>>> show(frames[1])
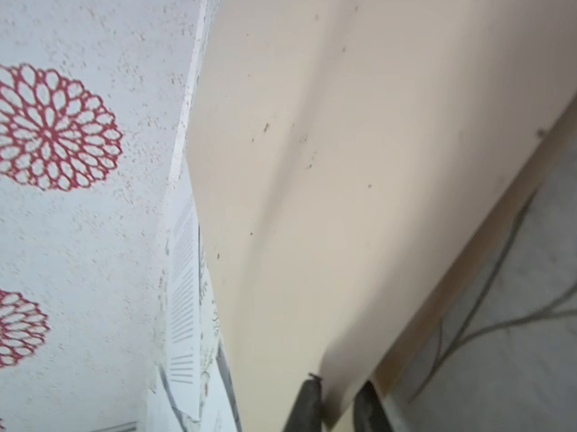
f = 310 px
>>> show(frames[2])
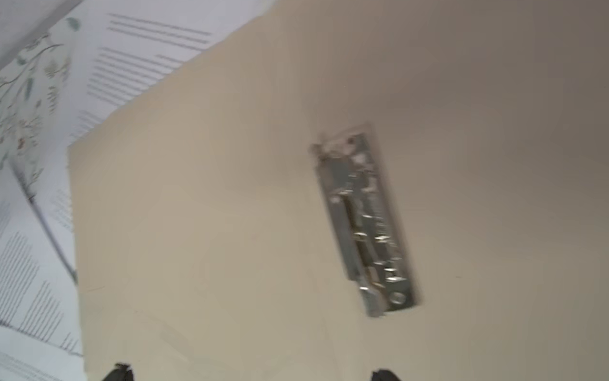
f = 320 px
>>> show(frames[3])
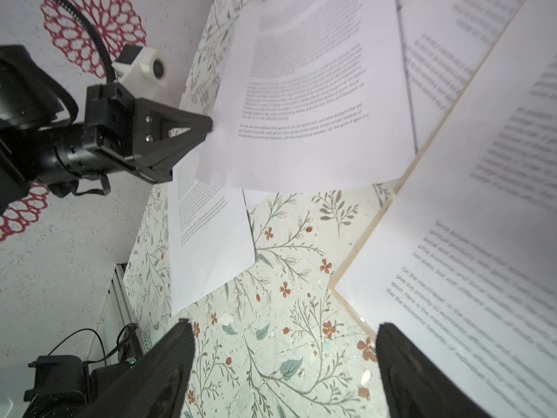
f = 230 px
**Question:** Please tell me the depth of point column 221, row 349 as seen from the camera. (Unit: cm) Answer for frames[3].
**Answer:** 29.8 centimetres

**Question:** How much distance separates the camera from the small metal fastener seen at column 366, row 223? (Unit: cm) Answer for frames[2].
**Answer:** 19.6 centimetres

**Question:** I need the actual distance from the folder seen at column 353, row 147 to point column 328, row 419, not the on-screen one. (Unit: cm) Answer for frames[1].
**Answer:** 8.3 centimetres

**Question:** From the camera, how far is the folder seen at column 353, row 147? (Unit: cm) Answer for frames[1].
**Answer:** 9.5 centimetres

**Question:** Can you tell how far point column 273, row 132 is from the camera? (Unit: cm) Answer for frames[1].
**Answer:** 15.4 centimetres

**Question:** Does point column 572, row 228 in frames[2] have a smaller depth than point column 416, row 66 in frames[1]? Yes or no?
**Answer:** no

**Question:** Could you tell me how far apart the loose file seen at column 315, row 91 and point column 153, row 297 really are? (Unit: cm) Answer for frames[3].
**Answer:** 44.9 centimetres

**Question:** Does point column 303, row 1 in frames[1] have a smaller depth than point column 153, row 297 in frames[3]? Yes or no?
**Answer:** yes

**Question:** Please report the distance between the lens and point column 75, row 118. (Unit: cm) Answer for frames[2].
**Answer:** 30.9 centimetres

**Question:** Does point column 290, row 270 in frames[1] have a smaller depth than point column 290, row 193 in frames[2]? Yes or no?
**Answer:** yes

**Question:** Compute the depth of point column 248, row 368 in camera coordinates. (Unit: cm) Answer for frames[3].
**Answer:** 26.1 centimetres

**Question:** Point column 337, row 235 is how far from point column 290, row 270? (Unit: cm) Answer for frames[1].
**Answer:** 3.3 centimetres

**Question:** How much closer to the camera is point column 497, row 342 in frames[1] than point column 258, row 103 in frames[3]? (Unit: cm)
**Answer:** 27.3 centimetres

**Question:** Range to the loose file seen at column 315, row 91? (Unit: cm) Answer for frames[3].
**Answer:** 26.4 centimetres

